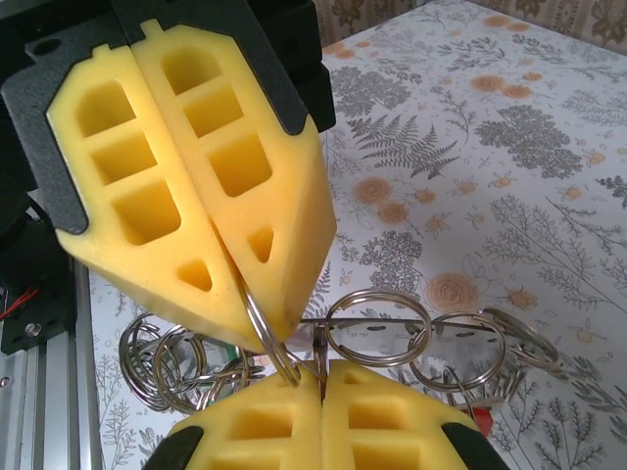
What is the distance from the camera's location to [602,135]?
0.402 meters

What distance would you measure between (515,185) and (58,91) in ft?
1.313

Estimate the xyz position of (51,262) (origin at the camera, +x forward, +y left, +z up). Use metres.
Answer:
(0.417, 0.292, -0.031)

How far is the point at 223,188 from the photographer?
7.5cm

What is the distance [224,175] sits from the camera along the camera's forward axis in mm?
74

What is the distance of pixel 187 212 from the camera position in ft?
0.221

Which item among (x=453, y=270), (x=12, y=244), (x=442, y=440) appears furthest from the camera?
(x=12, y=244)

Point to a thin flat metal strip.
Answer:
(318,351)

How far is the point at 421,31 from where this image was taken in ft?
2.074

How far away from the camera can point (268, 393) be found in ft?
0.241

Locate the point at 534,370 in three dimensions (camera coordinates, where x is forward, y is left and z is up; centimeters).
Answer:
(27.2, -15.7, -9.8)

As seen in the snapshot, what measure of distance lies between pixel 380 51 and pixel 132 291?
0.643 metres

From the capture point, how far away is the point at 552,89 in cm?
46.8

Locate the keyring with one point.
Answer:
(260, 328)

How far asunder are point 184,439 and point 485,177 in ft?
1.323

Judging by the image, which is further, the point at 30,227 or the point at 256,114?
the point at 30,227

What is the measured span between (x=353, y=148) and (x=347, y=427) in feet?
1.428

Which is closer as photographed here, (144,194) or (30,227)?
(144,194)

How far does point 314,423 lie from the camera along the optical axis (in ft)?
0.208
